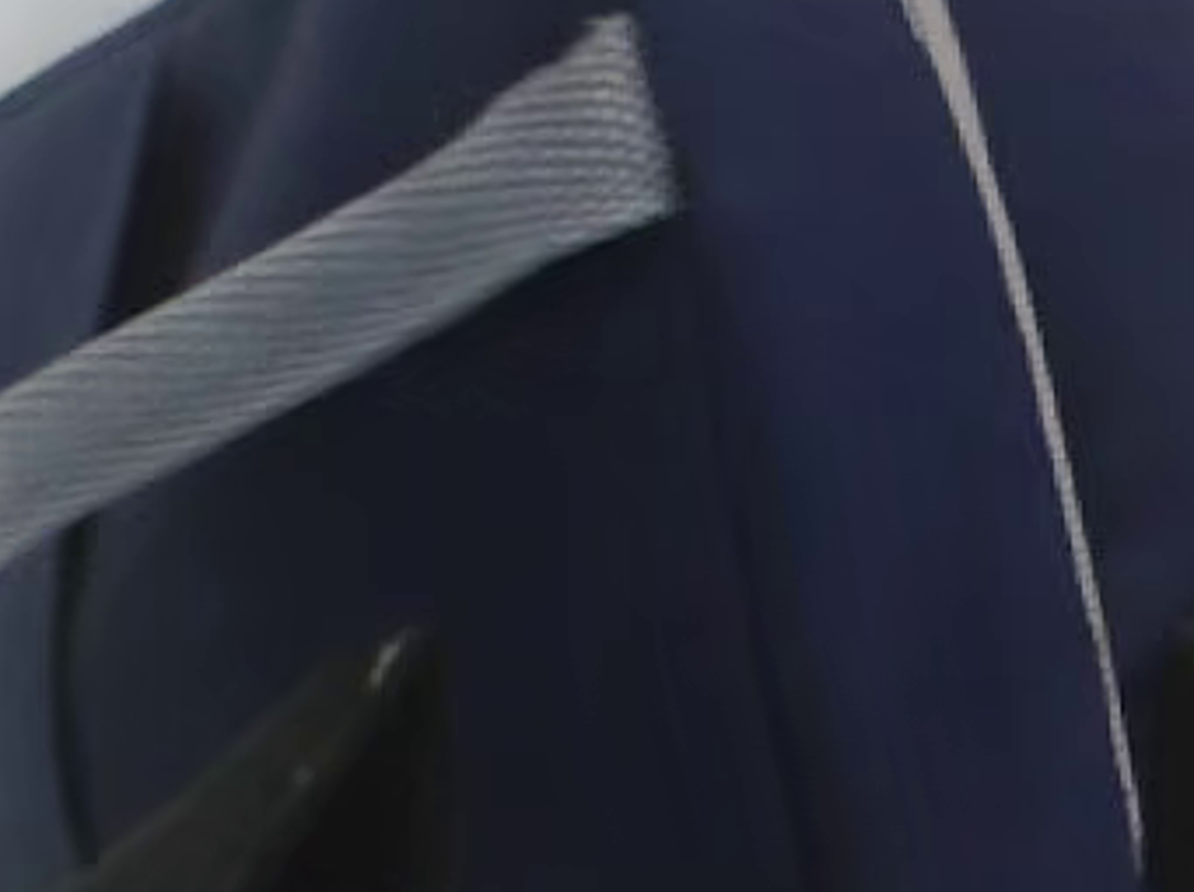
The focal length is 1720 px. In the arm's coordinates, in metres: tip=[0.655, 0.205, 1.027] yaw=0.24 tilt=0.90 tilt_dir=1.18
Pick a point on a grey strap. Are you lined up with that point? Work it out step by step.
Grey strap: pixel (554, 169)
Spot straight below the gripper: (519, 822)
Gap right in the image ≈ -0.006 m, ignoring height (the point only appears right of the landing spot because of the viewpoint)
Gap up in the image ≈ 0.057 m
Image right, in the arm's axes = (cos(yaw), sin(yaw)) = (cos(0.24), sin(0.24)) = (0.971, 0.238)
Image up, in the arm's axes = (-sin(yaw), cos(yaw)) = (-0.238, 0.971)
Move = gap right · image right + gap up · image up = -0.006 · (0.971, 0.238) + 0.057 · (-0.238, 0.971) = (-0.019, 0.054) m
New position = tip + move = (0.655, 0.205) + (-0.019, 0.054) = (0.636, 0.259) m
Length of the move = √((-0.019)² + 0.054²) = 0.057 m
Lined up (within 0.02 m)? 0.057 ≥ 0.02, so no
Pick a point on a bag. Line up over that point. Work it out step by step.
Bag: pixel (712, 246)
Spot straight below the gripper: (519, 822)
Gap right in the image ≈ 0.004 m
Gap up in the image ≈ 0.049 m
Image right, in the arm's axes = (cos(yaw), sin(yaw)) = (cos(0.24), sin(0.24)) = (0.971, 0.238)
Image up, in the arm's axes = (-sin(yaw), cos(yaw)) = (-0.238, 0.971)
Move = gap right · image right + gap up · image up = 0.004 · (0.971, 0.238) + 0.049 · (-0.238, 0.971) = (-0.008, 0.049) m
New position = tip + move = (0.655, 0.205) + (-0.008, 0.049) = (0.647, 0.254) m
Length of the move = √((-0.008)² + 0.049²) = 0.050 m
Lined up already (within 0.02 m)? 0.050 ≥ 0.02, so no
